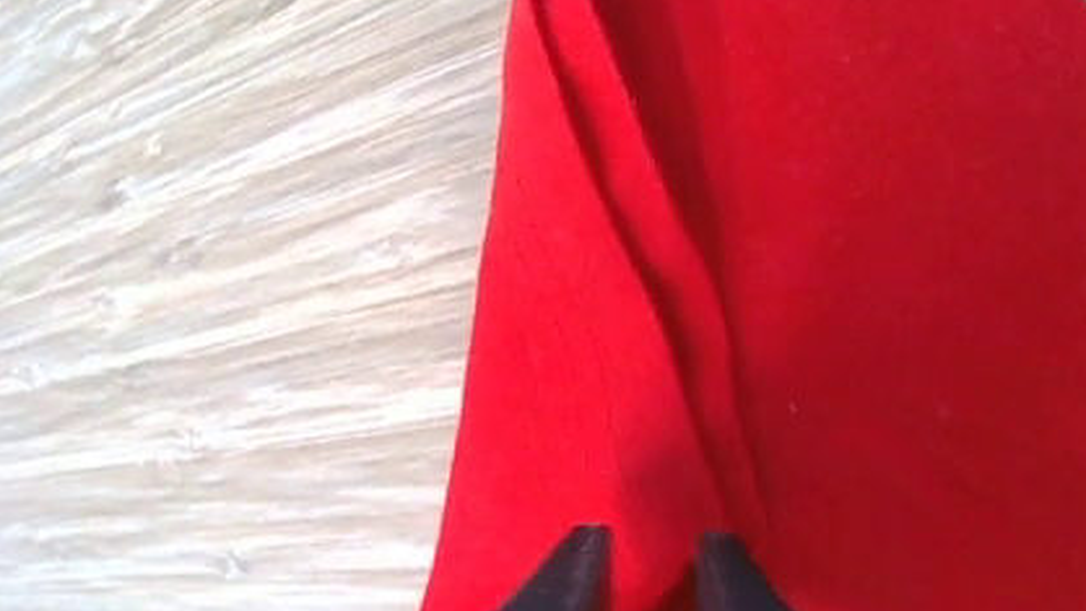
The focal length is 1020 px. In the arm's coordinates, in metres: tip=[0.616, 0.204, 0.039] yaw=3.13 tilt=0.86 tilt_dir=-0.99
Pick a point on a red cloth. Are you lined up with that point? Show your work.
Red cloth: at (874, 279)
Going straight down, the gripper lands at: (683, 534)
Offset right in the image ≈ 0.030 m
Offset up in the image ≈ 0.040 m
Image right, in the arm's axes = (cos(yaw), sin(yaw)) = (cos(3.13), sin(3.13)) = (-1.000, 0.012)
Image up, in the arm's axes = (-sin(yaw), cos(yaw)) = (-0.012, -1.000)
Move = offset right × image right + offset up × image up = 0.030 × (-1.000, 0.012) + 0.040 × (-0.012, -1.000) = (-0.030, -0.040) m
Goal = tip + move = (0.616, 0.204) + (-0.030, -0.040) = (0.586, 0.164) m
Distance to move = √((-0.030)² + (-0.040)²) = 0.050 m
Lined up (within 0.02 m)? 0.050 ≥ 0.02, so no
